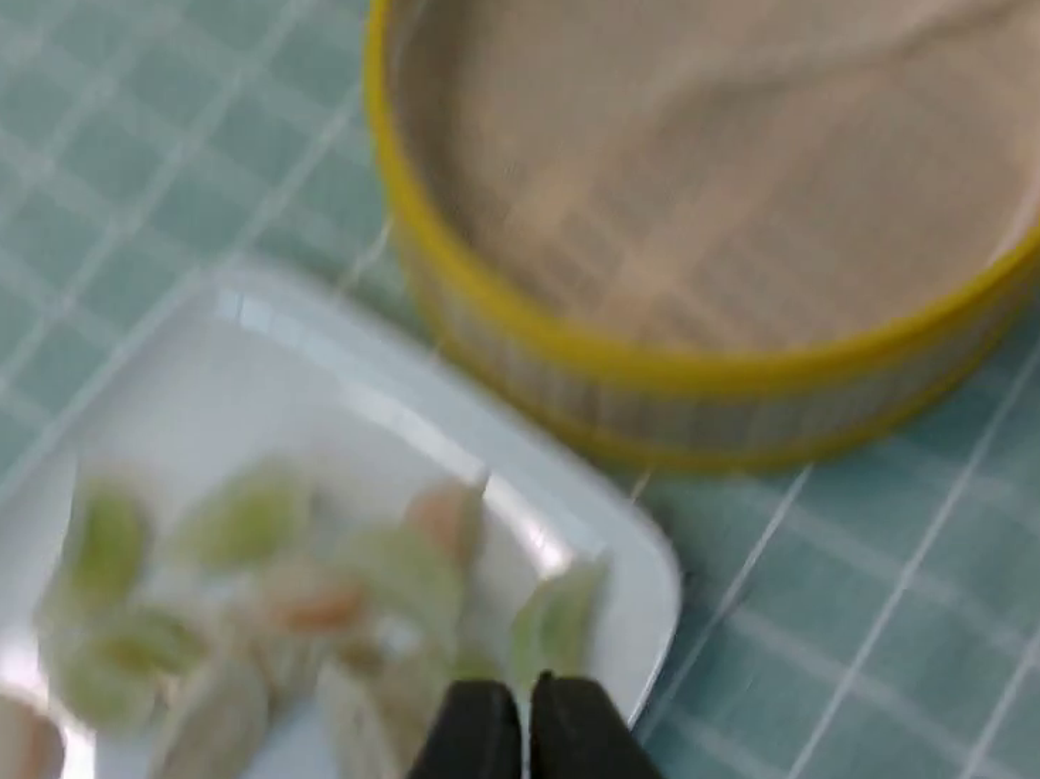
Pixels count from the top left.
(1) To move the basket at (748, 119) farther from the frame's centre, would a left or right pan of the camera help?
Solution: left
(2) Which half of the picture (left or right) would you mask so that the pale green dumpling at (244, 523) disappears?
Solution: left
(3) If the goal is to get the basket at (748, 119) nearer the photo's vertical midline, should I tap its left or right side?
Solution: right
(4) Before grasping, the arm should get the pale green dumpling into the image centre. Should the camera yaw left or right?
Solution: left
